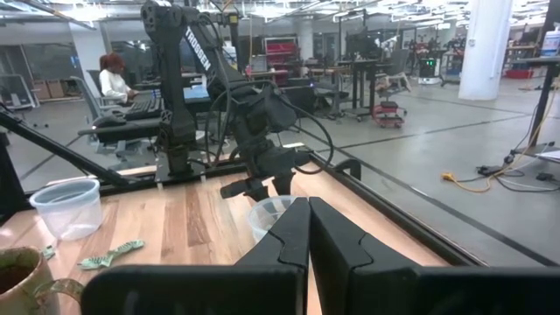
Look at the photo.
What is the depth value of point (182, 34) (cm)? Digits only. 57.2
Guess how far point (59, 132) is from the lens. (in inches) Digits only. 135.1
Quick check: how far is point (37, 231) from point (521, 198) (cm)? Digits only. 294.5
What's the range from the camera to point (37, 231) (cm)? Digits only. 55.0
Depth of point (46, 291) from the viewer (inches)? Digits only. 10.9
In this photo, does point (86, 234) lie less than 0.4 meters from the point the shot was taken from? nope
